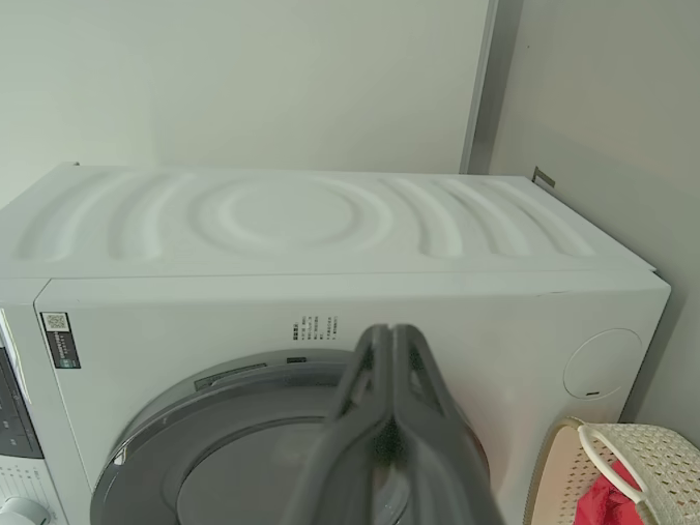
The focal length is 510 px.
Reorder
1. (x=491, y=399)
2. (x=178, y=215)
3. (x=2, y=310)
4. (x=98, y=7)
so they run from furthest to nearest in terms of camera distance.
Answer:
1. (x=98, y=7)
2. (x=178, y=215)
3. (x=491, y=399)
4. (x=2, y=310)

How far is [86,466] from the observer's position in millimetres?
557

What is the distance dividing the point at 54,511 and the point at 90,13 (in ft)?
2.709

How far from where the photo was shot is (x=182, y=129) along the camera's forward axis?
105.0cm

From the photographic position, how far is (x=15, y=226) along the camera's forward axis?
623mm

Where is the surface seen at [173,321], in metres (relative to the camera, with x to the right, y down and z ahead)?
(-0.174, 0.059, 0.500)

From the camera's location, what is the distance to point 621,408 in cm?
58.4

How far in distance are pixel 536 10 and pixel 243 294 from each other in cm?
83.7

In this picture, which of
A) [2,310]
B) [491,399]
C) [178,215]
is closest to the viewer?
[2,310]

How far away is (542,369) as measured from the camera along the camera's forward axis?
54.8 centimetres

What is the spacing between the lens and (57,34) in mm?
964

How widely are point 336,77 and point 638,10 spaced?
1.724ft

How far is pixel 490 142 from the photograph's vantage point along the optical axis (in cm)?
114.2

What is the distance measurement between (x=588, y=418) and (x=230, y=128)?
0.838m

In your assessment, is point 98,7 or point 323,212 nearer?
point 323,212

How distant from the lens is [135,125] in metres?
1.040

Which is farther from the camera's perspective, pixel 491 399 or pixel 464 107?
pixel 464 107

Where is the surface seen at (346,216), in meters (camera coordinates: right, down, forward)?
(-0.005, -0.060, 0.705)

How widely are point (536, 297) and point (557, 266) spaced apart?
0.077 metres

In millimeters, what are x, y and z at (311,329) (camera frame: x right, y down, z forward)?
(-40, 69, 509)

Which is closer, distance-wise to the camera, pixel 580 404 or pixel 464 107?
pixel 580 404

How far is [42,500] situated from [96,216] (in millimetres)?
352

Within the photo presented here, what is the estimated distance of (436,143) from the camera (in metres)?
1.072
